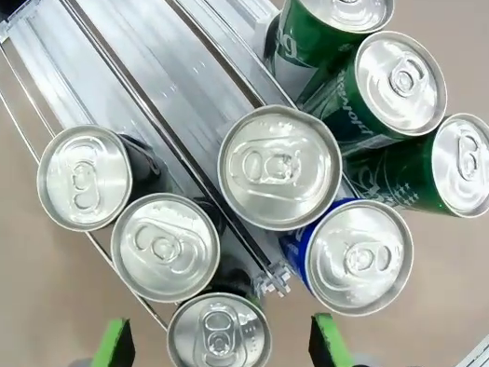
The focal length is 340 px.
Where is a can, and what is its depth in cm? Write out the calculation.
Position in the image: (279, 168)
Endpoints: (223, 140), (334, 196)
Span in pixels = sqrt((334 - 223)^2 + (196 - 140)^2) = 124 px
True span: about 5.1 cm
Distance from the camera = focal length * true span / span in pixels = 340 * 5.1 / 124 = 14.0 cm
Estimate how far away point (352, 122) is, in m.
0.149
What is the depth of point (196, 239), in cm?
15.3
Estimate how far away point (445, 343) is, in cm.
28.5
